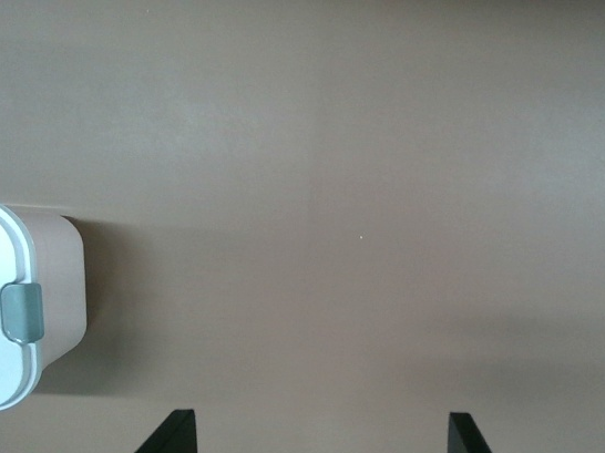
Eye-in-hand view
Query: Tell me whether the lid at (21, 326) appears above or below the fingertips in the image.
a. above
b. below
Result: a
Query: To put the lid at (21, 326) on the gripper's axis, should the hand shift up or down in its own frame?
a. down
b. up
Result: a
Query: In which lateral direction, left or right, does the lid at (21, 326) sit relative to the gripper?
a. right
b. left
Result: b
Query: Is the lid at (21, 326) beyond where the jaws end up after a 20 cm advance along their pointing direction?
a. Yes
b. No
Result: a
